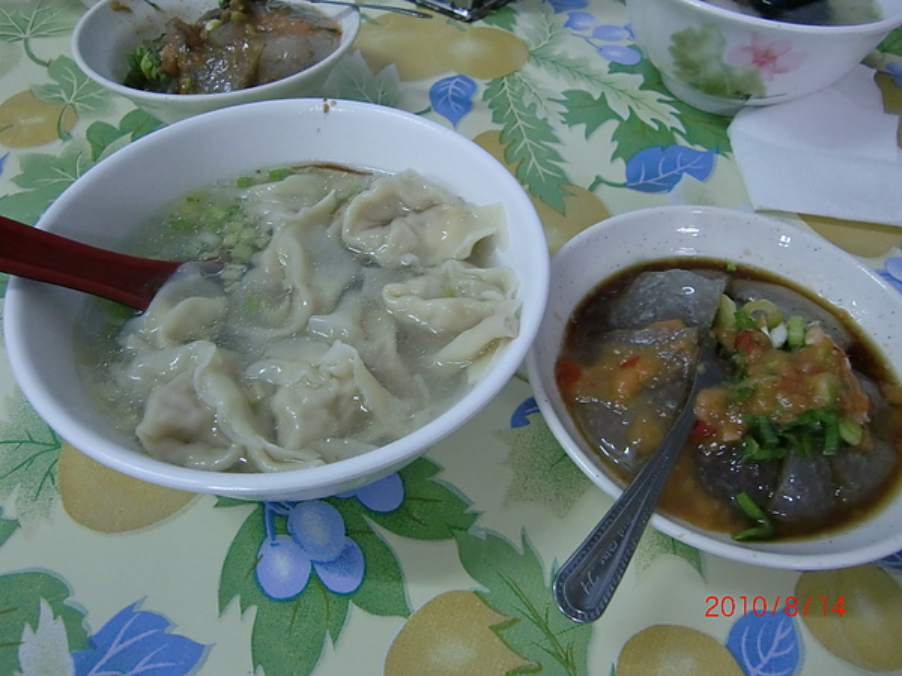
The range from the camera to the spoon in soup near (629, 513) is 28.4 cm.
